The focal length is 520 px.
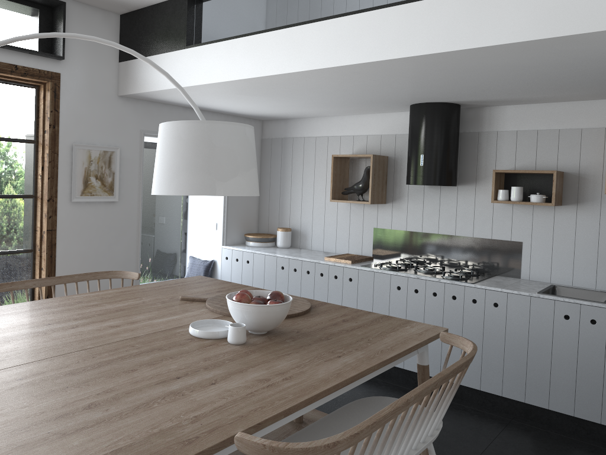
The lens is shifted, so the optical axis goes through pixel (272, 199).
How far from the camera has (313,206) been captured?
5521mm

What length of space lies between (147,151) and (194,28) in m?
1.86

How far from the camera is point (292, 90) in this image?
13.0 ft

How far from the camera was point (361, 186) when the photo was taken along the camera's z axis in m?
4.92

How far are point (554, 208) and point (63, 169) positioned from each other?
387cm

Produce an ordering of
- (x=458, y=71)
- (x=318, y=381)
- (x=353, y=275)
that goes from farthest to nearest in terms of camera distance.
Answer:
(x=353, y=275) → (x=458, y=71) → (x=318, y=381)

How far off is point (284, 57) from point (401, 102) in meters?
1.42

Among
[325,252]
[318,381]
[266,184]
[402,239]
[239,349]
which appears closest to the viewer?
[318,381]

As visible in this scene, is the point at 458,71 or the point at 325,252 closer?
the point at 458,71

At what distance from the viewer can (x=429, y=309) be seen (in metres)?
4.11

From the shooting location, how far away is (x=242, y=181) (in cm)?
205

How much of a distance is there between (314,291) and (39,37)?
3.40 meters

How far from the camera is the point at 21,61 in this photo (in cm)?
389

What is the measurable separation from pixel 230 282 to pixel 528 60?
7.44 feet

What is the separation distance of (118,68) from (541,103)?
349 cm

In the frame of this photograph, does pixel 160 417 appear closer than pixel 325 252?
Yes

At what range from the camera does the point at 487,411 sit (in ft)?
12.4

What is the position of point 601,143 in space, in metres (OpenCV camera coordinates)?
(2.42, -0.41, 3.85)

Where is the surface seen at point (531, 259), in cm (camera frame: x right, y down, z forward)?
(206, 47, 415)

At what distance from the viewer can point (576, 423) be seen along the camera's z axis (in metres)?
3.46

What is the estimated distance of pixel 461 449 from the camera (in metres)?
3.21

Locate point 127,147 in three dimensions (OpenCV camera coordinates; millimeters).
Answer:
(-1289, -457, 4634)

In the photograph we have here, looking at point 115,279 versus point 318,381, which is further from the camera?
point 115,279
